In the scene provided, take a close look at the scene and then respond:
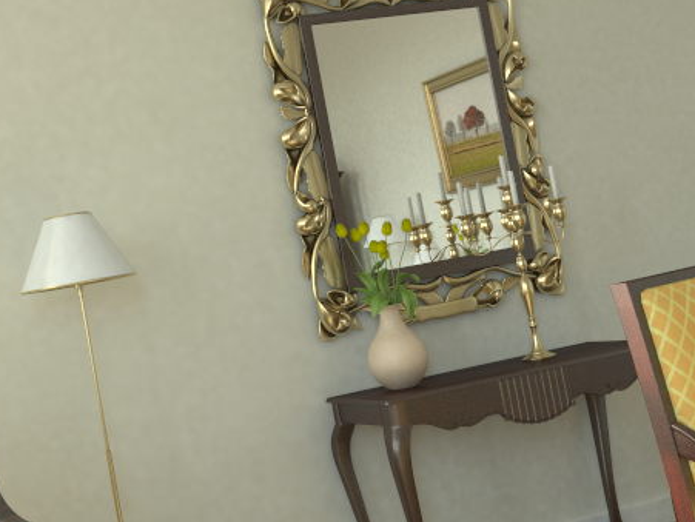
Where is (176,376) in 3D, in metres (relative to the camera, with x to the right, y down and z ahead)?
(-0.60, 0.41, 4.80)

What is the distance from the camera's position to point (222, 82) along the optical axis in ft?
16.3

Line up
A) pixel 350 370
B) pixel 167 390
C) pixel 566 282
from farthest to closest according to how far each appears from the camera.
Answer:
pixel 566 282 → pixel 350 370 → pixel 167 390

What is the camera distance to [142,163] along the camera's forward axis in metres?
4.81

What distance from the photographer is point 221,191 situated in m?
4.93

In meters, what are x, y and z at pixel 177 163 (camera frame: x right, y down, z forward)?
(-0.61, -0.35, 4.87)

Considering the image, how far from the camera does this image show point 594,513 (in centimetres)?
550

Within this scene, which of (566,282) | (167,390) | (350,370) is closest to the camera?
(167,390)

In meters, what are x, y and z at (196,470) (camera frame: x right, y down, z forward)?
(-0.53, 0.74, 4.81)

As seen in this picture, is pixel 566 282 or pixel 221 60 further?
pixel 566 282

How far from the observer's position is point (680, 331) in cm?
317

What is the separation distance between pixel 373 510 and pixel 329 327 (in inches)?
27.5

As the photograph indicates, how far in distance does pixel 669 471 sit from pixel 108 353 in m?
2.20

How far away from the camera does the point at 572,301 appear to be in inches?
218

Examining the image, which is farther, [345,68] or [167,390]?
[345,68]

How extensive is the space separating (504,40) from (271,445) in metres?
1.85

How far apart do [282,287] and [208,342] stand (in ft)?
1.16

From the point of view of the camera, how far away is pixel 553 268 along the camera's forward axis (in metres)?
5.49

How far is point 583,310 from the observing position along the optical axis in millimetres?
5553

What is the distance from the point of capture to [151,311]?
478 centimetres

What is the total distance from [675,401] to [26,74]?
2.56 metres

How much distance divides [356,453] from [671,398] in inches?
82.2

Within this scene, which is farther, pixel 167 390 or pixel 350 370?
pixel 350 370
